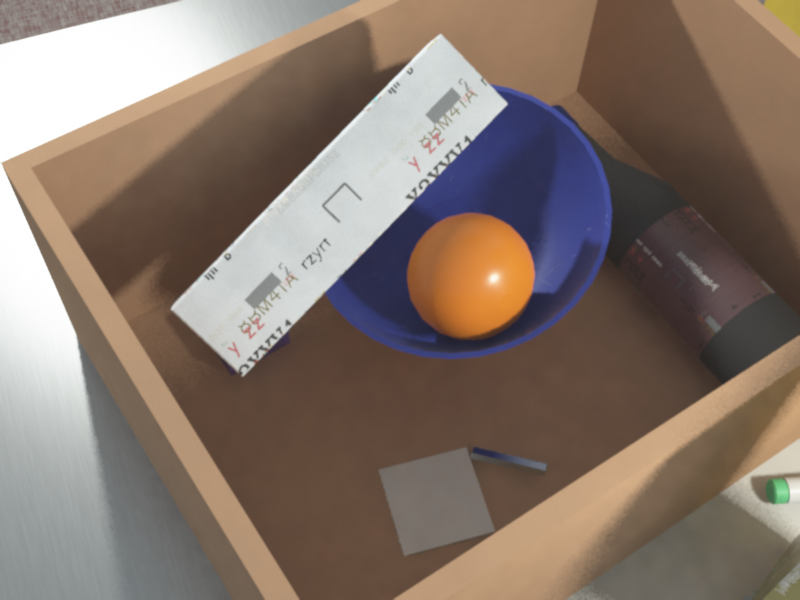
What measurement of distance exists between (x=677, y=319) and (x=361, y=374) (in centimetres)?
19.3

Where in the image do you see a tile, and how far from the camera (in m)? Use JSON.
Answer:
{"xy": [436, 502], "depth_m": 0.642}

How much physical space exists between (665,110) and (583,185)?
0.153 meters

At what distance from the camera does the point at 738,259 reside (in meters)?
0.672

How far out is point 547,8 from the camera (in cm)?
71.3

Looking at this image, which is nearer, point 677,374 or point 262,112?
point 262,112

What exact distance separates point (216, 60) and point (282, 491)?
1.127 feet

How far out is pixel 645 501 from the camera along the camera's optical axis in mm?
539

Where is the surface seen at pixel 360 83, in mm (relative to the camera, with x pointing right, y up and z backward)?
(-23, 127, -659)

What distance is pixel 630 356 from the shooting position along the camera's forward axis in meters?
0.699

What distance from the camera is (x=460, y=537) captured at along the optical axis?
631mm

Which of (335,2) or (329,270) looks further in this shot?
(335,2)

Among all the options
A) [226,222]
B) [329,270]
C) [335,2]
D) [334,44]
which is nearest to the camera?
[329,270]

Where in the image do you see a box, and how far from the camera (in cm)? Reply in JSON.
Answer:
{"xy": [339, 205], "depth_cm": 55.6}

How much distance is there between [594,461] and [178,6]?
0.466 meters

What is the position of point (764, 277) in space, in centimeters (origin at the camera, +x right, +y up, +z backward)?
(23.5, 1.5, -72.7)

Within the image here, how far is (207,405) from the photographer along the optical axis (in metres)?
0.674

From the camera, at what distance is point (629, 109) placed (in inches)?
30.21

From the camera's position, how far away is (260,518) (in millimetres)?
638
